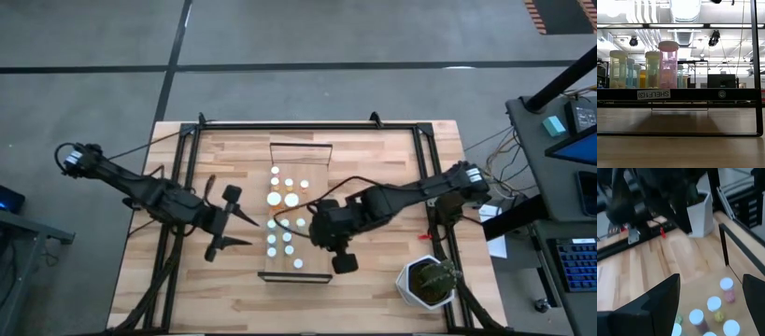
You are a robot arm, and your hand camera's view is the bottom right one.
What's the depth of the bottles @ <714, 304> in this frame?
about 27.0 centimeters
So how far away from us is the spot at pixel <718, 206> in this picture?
about 69.0 centimeters
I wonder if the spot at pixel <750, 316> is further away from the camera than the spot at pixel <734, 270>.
no
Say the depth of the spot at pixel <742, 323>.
about 28.5 centimeters
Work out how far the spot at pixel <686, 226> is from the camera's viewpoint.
about 27.0 centimeters
